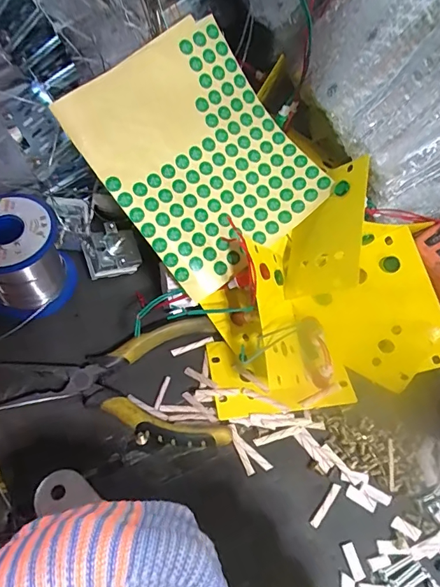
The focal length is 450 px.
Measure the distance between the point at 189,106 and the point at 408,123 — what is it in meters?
0.150

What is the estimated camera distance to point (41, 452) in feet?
0.922

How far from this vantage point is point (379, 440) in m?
0.290

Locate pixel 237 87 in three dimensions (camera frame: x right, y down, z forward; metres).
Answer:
(0.012, -0.148, 0.321)

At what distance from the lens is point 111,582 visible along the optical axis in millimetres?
146

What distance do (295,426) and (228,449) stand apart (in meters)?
0.046

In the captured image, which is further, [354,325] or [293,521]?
[354,325]

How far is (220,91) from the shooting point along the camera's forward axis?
1.038 feet

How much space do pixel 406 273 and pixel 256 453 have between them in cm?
15.5

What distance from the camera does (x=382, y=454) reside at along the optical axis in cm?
28.5

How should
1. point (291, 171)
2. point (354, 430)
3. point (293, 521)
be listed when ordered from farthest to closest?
point (291, 171)
point (354, 430)
point (293, 521)

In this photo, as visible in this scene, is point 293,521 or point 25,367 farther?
point 25,367

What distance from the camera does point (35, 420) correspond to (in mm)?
289

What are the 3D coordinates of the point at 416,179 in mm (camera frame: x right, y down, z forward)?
(149, -86, 338)

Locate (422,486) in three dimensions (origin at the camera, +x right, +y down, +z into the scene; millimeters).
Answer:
(126, 120, 276)

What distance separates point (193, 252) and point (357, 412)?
15.3cm

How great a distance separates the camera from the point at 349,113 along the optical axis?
11.84 inches

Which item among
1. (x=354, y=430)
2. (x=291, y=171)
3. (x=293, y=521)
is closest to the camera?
(x=293, y=521)

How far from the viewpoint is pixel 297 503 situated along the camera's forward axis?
0.269 metres

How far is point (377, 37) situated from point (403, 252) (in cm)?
13.8

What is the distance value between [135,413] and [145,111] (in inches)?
7.66

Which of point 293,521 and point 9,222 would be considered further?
point 9,222

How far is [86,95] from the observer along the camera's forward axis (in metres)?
0.275
